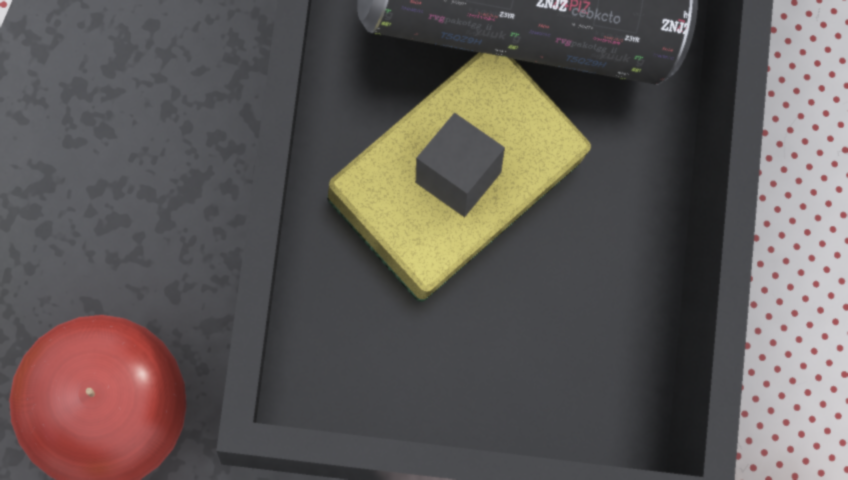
Prompt: Any idea how far the spot at (471, 52) is from the spot at (650, 225)?
[A] 109 millimeters [B] 177 millimeters
Response: A

Prompt: So how far away from us is the sponge at (420, 218) in this picture?
[A] 1133 millimeters [B] 778 millimeters
Response: B

Prompt: Tell me the distance from the viewpoint to the spot at (252, 27).
[A] 475 millimeters [B] 823 millimeters [C] 274 millimeters
Response: B

Prompt: How far are the sponge at (420, 218) and the block at (459, 164) from each other?
[A] 75 millimeters [B] 156 millimeters [C] 324 millimeters [D] 36 millimeters
Response: D

Prompt: Camera distance of the spot at (650, 225)?
[A] 452 millimeters [B] 818 millimeters [C] 1480 millimeters
Response: B

Prompt: Depth of the block at (459, 164) from the viewer?
[A] 521 millimeters [B] 753 millimeters
Response: B

Prompt: Give the depth of the spot at (297, 172) relative to the camera.
[A] 1625 millimeters [B] 809 millimeters [C] 571 millimeters [D] 1147 millimeters
Response: B

